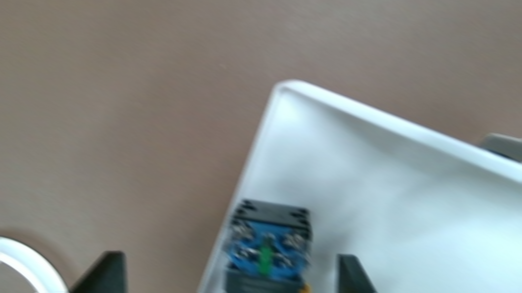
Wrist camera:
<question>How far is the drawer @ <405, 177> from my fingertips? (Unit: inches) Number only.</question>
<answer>3.5</answer>
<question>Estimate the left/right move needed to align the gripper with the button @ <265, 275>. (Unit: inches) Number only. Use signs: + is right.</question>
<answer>0.5</answer>
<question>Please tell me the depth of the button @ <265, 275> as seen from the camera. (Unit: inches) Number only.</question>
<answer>6.0</answer>
